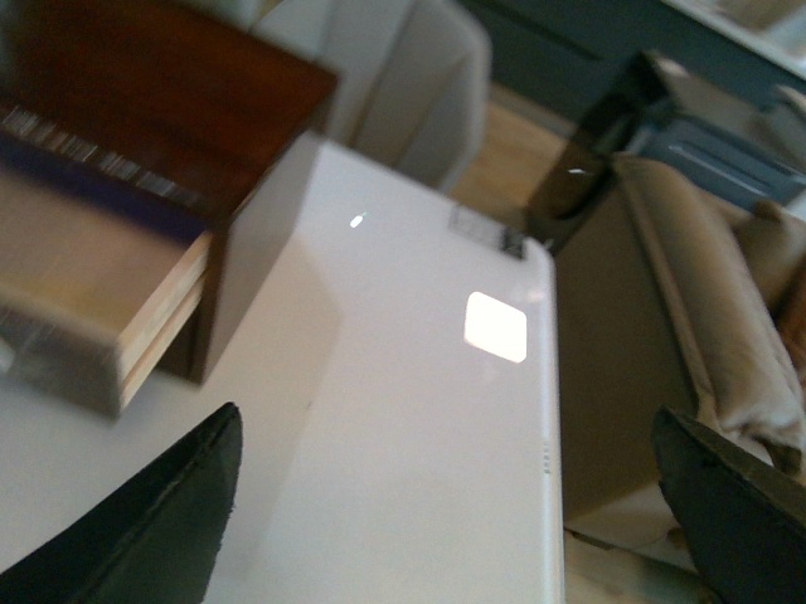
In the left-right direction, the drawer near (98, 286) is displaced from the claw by two hundred eleven millimetres left.
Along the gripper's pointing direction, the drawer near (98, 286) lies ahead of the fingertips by two hundred seventeen millimetres.
